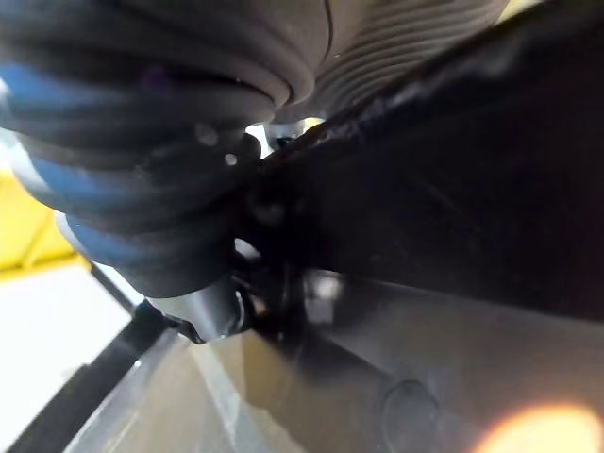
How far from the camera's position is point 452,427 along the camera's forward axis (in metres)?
0.064

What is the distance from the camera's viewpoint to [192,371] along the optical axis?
0.359 ft

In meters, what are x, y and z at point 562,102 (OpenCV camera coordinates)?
(0.039, -0.020, 0.041)

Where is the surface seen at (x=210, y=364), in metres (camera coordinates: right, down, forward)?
(-0.032, 0.049, 0.109)

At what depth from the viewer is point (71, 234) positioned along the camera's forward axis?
6.7cm

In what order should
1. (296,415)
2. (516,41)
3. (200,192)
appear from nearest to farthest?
(516,41) < (200,192) < (296,415)

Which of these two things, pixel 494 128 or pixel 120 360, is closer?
pixel 494 128

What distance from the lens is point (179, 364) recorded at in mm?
114

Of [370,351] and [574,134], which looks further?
[370,351]

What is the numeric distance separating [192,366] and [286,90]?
0.338 feet

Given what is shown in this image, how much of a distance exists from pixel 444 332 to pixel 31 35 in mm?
93

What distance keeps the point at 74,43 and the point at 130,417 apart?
0.125 meters

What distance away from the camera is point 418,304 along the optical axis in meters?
0.076

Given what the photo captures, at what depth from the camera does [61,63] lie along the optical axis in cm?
3.9

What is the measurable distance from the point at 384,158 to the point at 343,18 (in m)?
0.031

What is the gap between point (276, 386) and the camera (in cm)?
9.7

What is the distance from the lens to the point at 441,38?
72 mm

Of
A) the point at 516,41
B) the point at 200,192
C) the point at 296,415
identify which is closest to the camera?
the point at 516,41

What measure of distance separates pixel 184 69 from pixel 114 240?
1.59 inches

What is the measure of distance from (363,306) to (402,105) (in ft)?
0.184

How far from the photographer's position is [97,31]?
3.7cm

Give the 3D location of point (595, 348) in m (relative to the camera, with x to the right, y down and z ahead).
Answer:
(0.053, 0.019, 0.048)

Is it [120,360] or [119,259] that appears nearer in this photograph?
[119,259]
